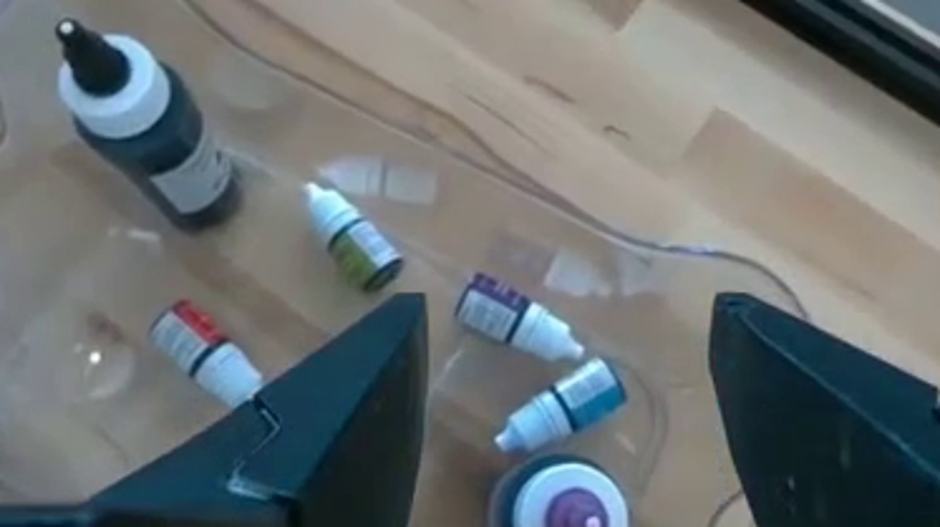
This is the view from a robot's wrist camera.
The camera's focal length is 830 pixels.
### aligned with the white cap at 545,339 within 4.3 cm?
no

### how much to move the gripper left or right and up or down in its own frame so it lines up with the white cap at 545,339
right 0.2 cm, then down 10.0 cm

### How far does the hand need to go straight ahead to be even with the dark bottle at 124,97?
13.6 cm

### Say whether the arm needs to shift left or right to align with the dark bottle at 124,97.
left

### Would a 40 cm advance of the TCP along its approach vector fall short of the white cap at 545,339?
no

